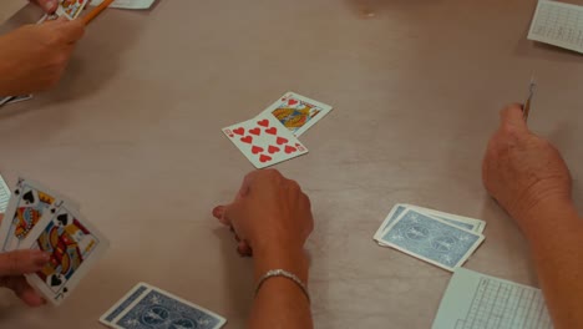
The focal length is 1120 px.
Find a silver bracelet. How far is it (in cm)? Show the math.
Pixel: (284, 276)
Opposite edges: (262, 277), (307, 287)
Size in the image = √((307 − 262)² + (287 − 277)²) = 46 px
Physical size ≈ 5.2 cm
Distance from the camera = focal length × physical size ÷ size in the image = 1120 × 5.2 ÷ 46 = 126.6 cm
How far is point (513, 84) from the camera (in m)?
1.609
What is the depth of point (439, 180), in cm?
144.2
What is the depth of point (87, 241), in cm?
128.6
